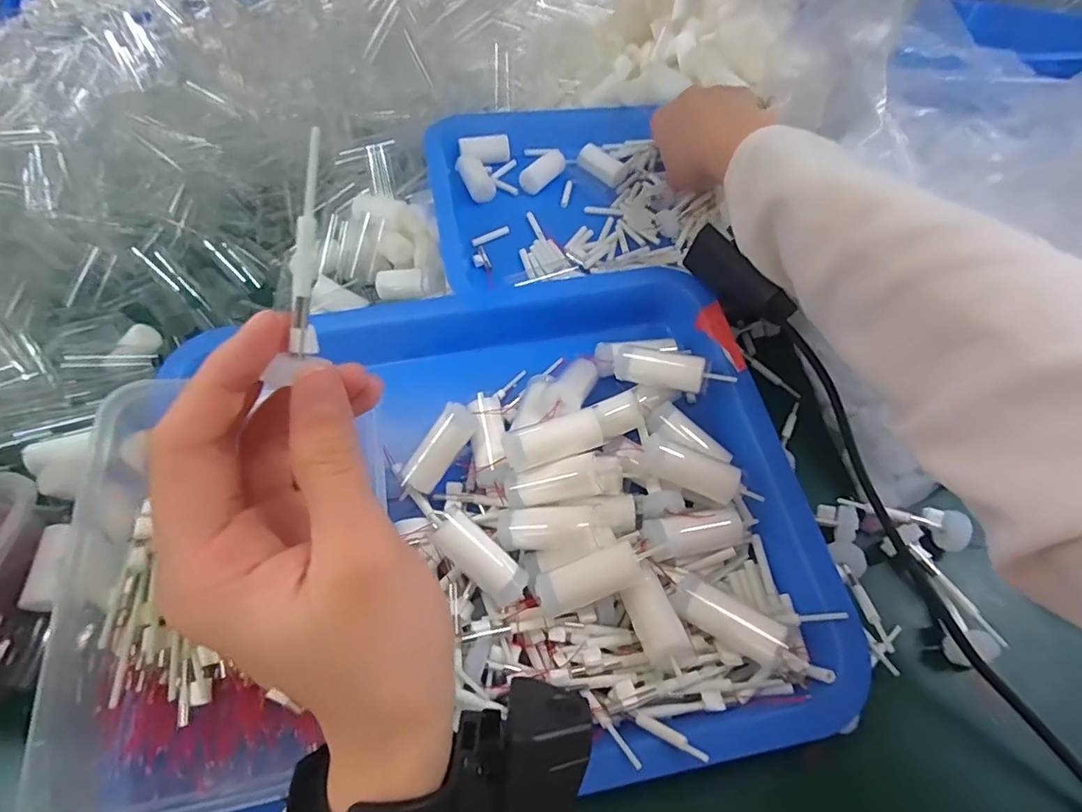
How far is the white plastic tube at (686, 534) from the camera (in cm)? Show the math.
Endpoints: (643, 543), (744, 524)
Physical size ≈ 5.2 cm
Apparent size = √((744 - 643)² + (543 - 524)²) = 103 px
Focal length ≈ 550 px
Distance = focal length × physical size / apparent size = 550 × 5.2 / 103 = 27.8 cm
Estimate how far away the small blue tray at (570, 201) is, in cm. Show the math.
Endpoints: (439, 235), (716, 201)
Physical size ≈ 21.8 cm
Apparent size = √((716 - 439)² + (235 - 201)²) = 279 px
Distance = focal length × physical size / apparent size = 550 × 21.8 / 279 = 43.0 cm
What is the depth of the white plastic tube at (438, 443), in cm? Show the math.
Endpoints: (465, 406), (407, 488)
Physical size ≈ 5.3 cm
Apparent size = √((465 - 407)² + (488 - 406)²) = 100 px
Distance = focal length × physical size / apparent size = 550 × 5.3 / 100 = 29.1 cm
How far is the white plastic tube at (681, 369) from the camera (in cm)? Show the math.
Endpoints: (612, 359), (735, 381)
Physical size ≈ 7.0 cm
Apparent size = √((735 - 612)² + (381 - 359)²) = 125 px
Distance = focal length × physical size / apparent size = 550 × 7.0 / 125 = 30.8 cm
